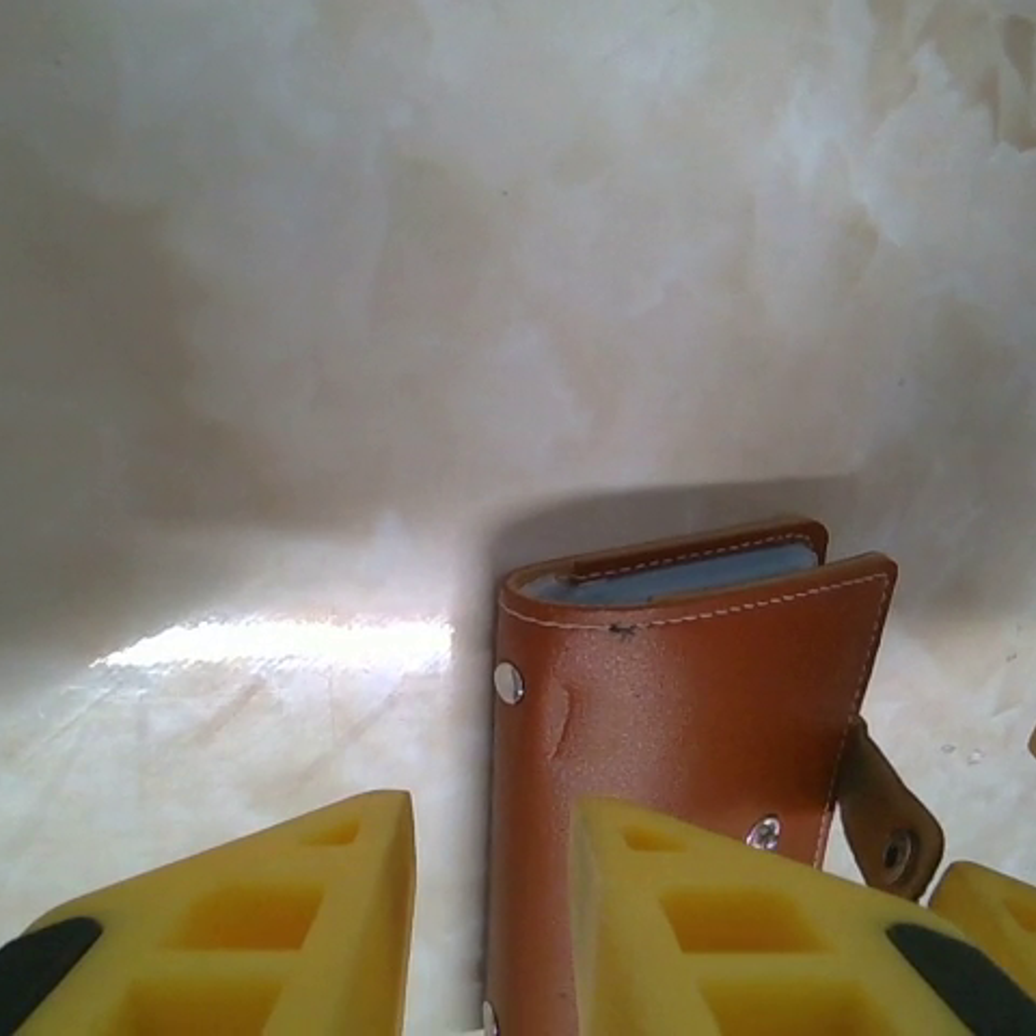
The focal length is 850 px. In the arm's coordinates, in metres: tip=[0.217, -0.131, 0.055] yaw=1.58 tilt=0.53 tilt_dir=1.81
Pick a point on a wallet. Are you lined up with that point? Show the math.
Wallet: at (680, 678)
Going straight down, the gripper lands at: (350, 663)
Offset right in the picture: about 0.049 m
Offset up in the picture: about -0.005 m
Picture right, in the arm's axes = (cos(yaw), sin(yaw)) = (cos(1.58), sin(1.58)) = (-0.009, 1.000)
Picture up, in the arm's axes = (-sin(yaw), cos(yaw)) = (-1.000, -0.009)
Move = offset right * picture right + offset up * picture up = 0.049 * (-0.009, 1.000) + (-0.005) * (-1.000, -0.009) = (0.005, 0.049) m
Target = tip + move = (0.217, -0.131) + (0.005, 0.049) = (0.222, -0.082) m
Length of the move = sqrt(0.005^2 + 0.049^2) = 0.049 m
Lined up (within 0.02 m)? 0.049 >= 0.02, so no
